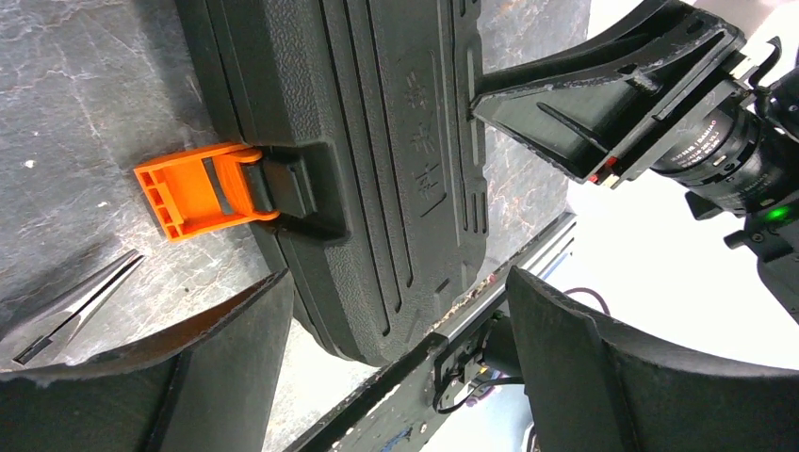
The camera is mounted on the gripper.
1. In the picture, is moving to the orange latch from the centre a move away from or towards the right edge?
Away from.
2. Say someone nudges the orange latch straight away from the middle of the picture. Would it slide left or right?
Left.
